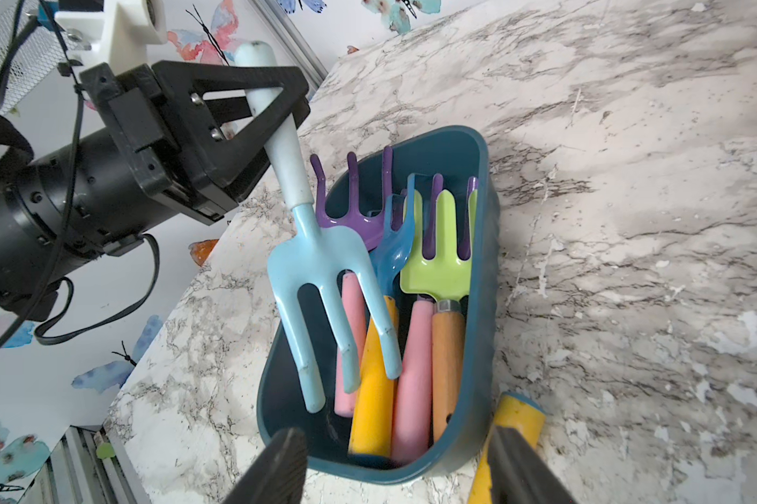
How far forward of the tool tip is the dark teal storage tub at (448, 151), along the tool axis, in cm? Roughly is fine.
24 centimeters
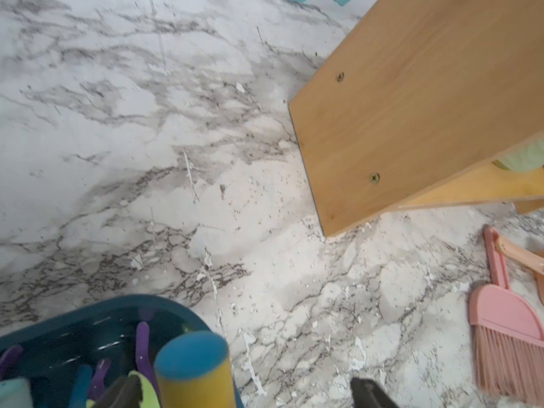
How far forward of the tool tip is the pink brush at (512, 366), along the tool axis, in cm? Roughly is fine.
17 centimeters
